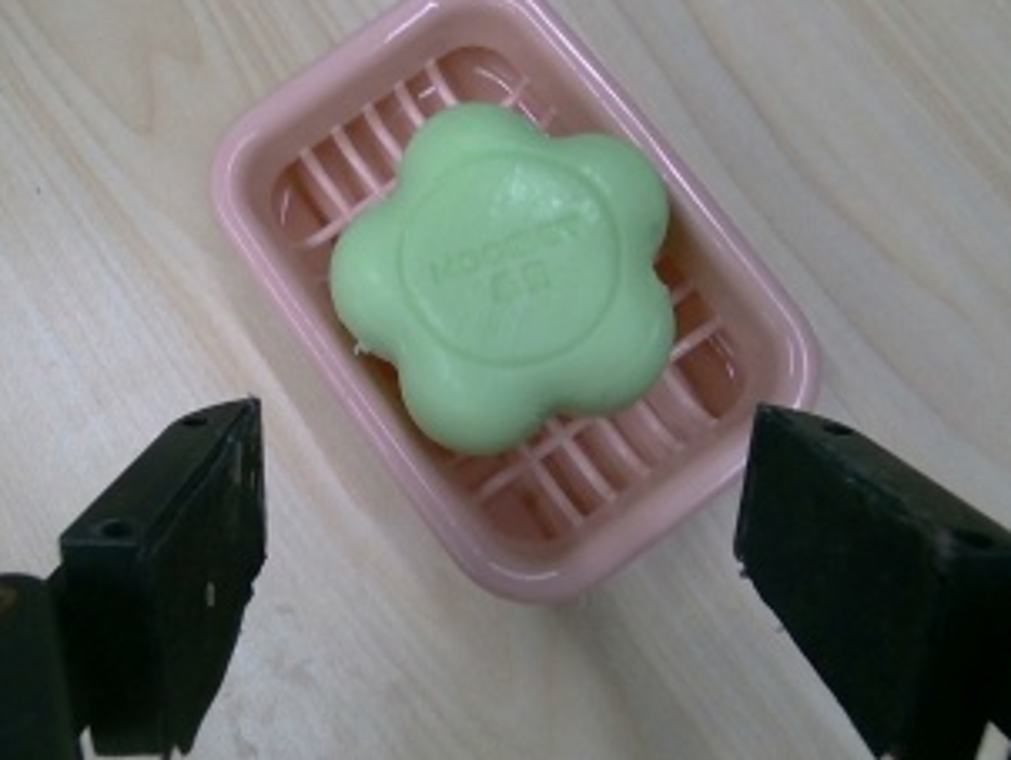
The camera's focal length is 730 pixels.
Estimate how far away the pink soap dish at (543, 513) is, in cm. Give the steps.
Actual size ≈ 11.9 cm
Opposite edges: (345, 45), (686, 518)
Apparent size = √((686 − 345)² + (518 − 45)²) = 583 px
Depth = focal length × actual size ÷ apparent size = 730 × 11.9 ÷ 583 = 14.9 cm
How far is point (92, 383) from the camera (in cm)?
18.3
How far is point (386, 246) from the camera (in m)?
0.129
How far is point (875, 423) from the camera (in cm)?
16.8
